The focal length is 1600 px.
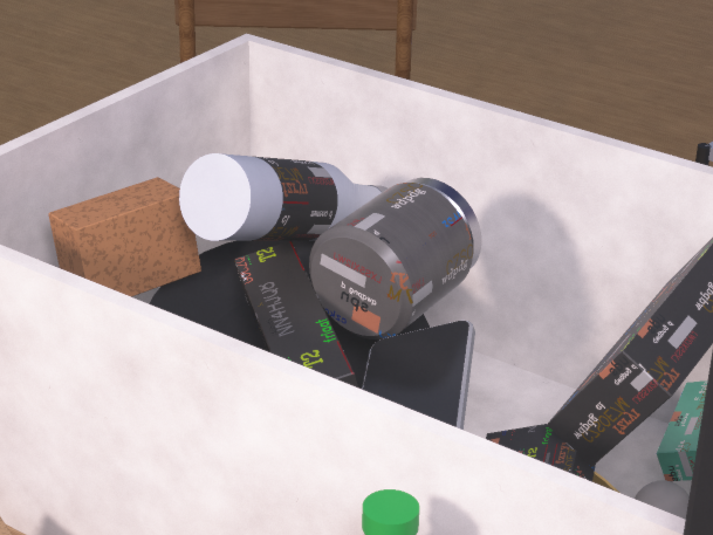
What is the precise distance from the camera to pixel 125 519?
1036mm

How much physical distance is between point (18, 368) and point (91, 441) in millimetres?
69

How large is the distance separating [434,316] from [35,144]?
0.370 m

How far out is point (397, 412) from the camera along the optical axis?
86.3 centimetres

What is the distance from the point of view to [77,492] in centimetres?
105.5

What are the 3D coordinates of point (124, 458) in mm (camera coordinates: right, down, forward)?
(-146, 121, 1011)

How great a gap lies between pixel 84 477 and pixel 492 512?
1.046 feet

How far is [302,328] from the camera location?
1.072 metres

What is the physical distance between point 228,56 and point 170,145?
0.304 ft

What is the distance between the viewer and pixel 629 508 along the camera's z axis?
794 millimetres

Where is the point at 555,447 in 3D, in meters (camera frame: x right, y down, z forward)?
(0.124, 0.113, 0.996)

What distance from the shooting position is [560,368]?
4.206 ft

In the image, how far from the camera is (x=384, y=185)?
4.307 ft

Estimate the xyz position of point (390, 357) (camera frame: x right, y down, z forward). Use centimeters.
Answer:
(2.3, 6.0, 106.1)

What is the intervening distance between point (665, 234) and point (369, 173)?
26.5 centimetres

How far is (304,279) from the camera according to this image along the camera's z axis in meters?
1.130

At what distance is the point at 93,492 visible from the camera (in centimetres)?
104.5
